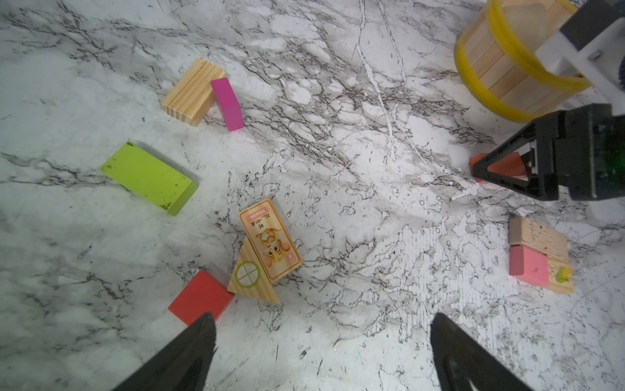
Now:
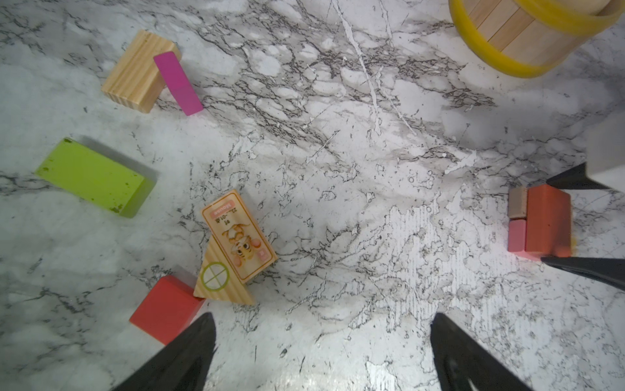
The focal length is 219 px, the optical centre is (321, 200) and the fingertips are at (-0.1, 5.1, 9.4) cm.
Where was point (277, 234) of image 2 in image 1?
[301, 241]
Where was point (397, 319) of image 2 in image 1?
[408, 331]
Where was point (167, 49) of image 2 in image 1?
[220, 75]
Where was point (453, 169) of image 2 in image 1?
[459, 196]
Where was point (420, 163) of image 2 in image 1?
[430, 189]
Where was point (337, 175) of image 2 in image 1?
[357, 193]
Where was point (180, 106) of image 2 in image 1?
[224, 122]
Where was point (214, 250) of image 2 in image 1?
[248, 250]
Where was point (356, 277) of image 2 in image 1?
[372, 288]
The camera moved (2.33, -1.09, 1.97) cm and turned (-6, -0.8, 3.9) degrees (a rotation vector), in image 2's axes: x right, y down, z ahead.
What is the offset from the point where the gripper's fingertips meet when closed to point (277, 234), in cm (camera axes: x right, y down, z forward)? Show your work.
Match in image 1: (301, 241)
Lens distortion: small
With the camera's turn undone = (301, 241) rotated by (6, 0.8, -3.9) degrees = (306, 219)
Shift in x = 306 - 277 = 29 px
Pixels from centre = 306 - 321 = -15 px
Depth = (focal length * move right - pixels from centre * move ahead) / shift = (219 * 2.33 - (-15) * 1.97) / 29 = (510.27 - (-29.55)) / 29 = 539.82 / 29 = 18.6 cm
Right of the camera: about -3.8 cm
Down from the camera: about 2.7 cm
Offset = (right, down, depth) - fingertips = (-3.8, 2.7, 18.6) - (-0.1, 5.1, 9.4) = (-3.7, -2.4, 9.2) cm
If I closed now, would that point be between the fingertips? no
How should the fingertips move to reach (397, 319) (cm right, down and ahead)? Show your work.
Match in image 1: (408, 331)
Lens distortion: small
With the camera's turn undone = (408, 331) rotated by (6, 0.8, -3.9) degrees = (414, 296)
Shift in y = 296 - 319 = -23 px
Pixels from centre = 296 - 200 = 96 px
Depth = (focal length * move down - pixels from centre * move ahead) / shift = (219 * (-1.09) - 96 * 1.97) / (-23) = (-238.71 - 189.12) / (-23) = -427.83 / (-23) = 18.6 cm
Right of the camera: about 6.4 cm
Down from the camera: about 9.4 cm
Offset = (right, down, depth) - fingertips = (6.4, 9.4, 18.6) - (-0.1, 5.1, 9.4) = (6.5, 4.3, 9.2) cm
If I closed now, would that point be between the fingertips? no
